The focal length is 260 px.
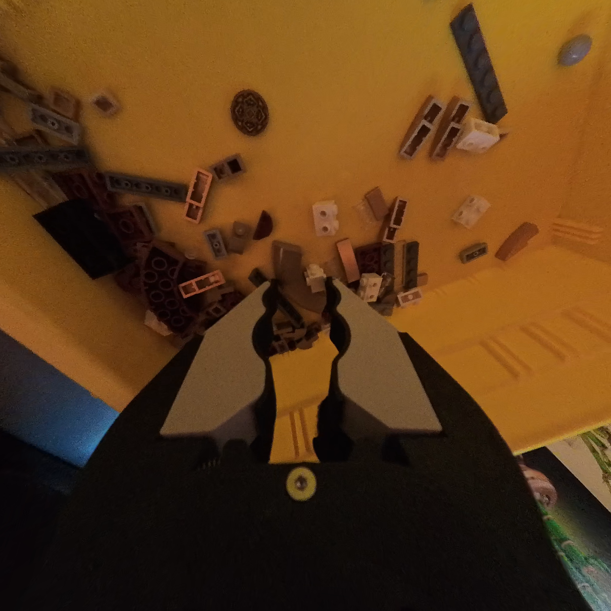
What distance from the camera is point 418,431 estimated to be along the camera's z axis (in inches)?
2.49

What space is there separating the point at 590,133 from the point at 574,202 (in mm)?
36

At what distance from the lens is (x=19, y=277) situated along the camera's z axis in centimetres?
9.3

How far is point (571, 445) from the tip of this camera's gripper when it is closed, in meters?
0.265

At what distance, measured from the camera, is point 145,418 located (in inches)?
2.61

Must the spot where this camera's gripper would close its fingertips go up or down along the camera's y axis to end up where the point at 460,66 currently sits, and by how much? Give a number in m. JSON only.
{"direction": "up", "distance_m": 0.094}

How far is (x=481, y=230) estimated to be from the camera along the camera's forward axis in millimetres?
162

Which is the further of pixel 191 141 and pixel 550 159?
pixel 550 159

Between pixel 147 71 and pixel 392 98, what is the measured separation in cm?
10.3

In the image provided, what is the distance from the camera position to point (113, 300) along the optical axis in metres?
0.131

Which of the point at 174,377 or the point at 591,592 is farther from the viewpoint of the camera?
the point at 591,592

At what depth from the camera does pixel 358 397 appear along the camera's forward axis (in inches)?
2.80

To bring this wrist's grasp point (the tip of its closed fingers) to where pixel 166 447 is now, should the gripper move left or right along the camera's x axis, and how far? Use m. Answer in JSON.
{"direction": "left", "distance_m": 0.031}

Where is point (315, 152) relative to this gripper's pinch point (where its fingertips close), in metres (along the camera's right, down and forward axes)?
(0.006, -0.061, -0.029)

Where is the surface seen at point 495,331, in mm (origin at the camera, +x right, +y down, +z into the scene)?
(108, 15, 145)

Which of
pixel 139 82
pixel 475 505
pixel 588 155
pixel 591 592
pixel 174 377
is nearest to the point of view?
pixel 475 505

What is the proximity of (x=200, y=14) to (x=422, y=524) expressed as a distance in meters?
0.163

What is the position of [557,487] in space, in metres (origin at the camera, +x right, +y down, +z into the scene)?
(0.216, 0.155, 0.219)

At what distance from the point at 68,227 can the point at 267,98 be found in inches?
3.98

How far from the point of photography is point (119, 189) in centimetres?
11.4

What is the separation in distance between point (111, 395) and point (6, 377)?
110 mm

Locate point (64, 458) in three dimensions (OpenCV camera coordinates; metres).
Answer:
(-0.203, 0.129, 0.216)

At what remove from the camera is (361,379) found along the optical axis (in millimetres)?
77

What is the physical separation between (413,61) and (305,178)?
6.5 cm

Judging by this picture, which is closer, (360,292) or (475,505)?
(475,505)

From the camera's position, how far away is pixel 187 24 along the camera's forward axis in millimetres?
94

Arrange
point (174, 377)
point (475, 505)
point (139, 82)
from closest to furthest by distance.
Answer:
point (475, 505) → point (174, 377) → point (139, 82)
